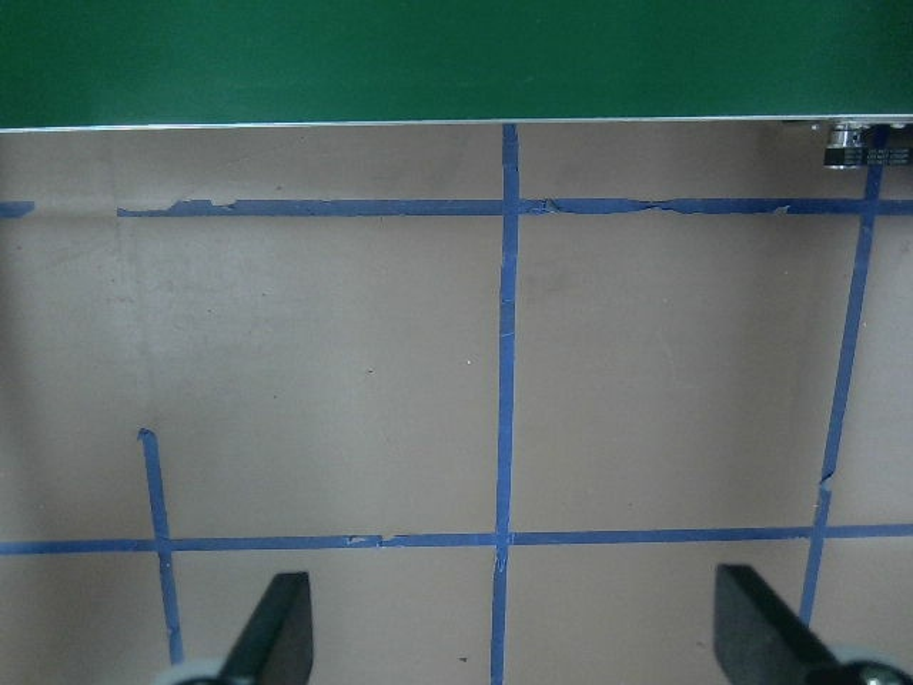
**Vertical offset of the blue tape grid @ (505, 357) w.r.t. gripper axis, gripper frame.**
1.5 cm up

**Distance from the jaw tips to the blue tape grid @ (505, 357) along the approach axis?**
29.6 cm

